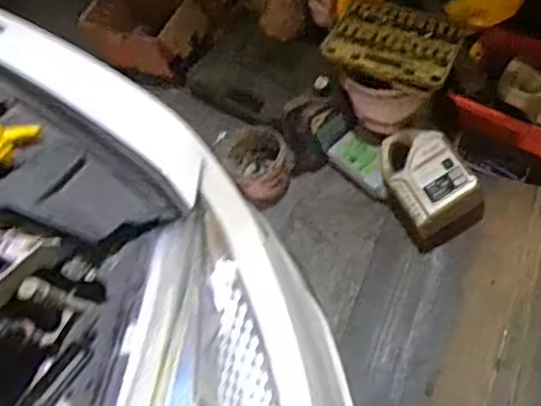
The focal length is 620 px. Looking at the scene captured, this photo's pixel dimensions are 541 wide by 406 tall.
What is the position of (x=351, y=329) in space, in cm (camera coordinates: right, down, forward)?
(20.5, 30.2, 153.4)

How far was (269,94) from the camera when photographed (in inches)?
75.15

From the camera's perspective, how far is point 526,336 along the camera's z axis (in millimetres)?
1382

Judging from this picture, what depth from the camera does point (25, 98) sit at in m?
0.877

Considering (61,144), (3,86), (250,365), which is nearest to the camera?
(250,365)

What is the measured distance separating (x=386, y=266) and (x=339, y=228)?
0.164 meters

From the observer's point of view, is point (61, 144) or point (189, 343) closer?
point (189, 343)

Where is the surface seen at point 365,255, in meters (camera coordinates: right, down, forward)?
(0.250, 0.134, 1.617)

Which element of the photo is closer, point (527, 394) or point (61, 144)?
point (61, 144)

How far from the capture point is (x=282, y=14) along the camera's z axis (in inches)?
75.47

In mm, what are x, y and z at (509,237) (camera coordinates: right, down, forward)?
(609, 94, 1514)

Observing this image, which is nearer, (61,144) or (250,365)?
(250,365)

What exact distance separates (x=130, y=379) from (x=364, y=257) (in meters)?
1.060

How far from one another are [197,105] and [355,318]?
772 millimetres

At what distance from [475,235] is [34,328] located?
3.615 ft

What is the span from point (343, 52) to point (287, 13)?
43.5 cm

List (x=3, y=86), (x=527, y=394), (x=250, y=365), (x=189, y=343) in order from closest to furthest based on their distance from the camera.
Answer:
(x=189, y=343)
(x=250, y=365)
(x=3, y=86)
(x=527, y=394)

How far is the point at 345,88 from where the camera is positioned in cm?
159.6

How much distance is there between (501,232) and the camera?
152.5cm

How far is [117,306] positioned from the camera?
685mm

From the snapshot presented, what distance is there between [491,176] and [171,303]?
113.1cm

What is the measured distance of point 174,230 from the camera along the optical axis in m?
0.731

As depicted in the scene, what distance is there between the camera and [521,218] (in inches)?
59.54
